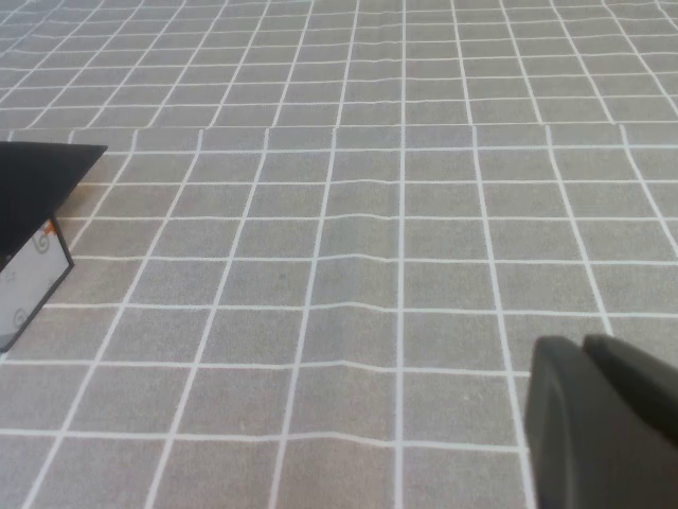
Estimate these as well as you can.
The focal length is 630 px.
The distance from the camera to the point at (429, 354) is 11.8 in.
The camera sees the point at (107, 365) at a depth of 12.0 in.
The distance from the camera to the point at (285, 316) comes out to 12.7 in.
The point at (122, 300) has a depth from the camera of 13.3 in.
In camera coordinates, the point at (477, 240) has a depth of 14.4 in.
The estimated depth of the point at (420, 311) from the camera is 12.7 in.
